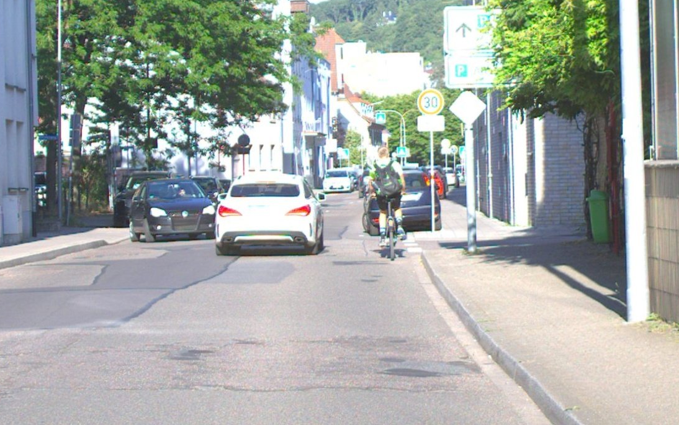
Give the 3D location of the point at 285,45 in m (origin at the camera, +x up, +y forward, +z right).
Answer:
(6.15, 79.05, -1.99)

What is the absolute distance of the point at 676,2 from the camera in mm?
18179

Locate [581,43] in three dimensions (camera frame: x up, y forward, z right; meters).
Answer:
(1.77, 22.57, 2.57)

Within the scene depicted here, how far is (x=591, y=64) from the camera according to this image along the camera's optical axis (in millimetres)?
22681

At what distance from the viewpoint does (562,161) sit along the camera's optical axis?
151ft

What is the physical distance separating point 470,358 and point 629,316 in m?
1.99

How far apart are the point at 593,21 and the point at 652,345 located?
6.66 m

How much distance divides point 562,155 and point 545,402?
105 ft

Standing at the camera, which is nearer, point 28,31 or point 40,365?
point 40,365

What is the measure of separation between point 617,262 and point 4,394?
1435 centimetres

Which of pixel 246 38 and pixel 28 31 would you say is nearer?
pixel 28 31

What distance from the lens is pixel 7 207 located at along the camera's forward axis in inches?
1721

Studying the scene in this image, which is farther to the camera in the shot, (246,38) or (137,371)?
(246,38)

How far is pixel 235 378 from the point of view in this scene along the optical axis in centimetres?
1577

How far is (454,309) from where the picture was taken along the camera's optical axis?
2362 cm

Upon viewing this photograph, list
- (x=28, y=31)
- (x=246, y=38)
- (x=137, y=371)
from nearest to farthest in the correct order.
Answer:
(x=137, y=371) < (x=28, y=31) < (x=246, y=38)

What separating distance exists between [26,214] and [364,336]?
2738 centimetres

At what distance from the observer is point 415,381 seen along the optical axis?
15722 millimetres

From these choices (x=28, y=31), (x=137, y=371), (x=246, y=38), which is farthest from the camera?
(x=246, y=38)

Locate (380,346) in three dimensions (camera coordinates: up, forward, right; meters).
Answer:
(-1.17, 18.78, 0.37)

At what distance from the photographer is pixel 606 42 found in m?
22.5

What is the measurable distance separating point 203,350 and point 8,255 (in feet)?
71.1

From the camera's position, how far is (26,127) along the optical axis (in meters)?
48.5
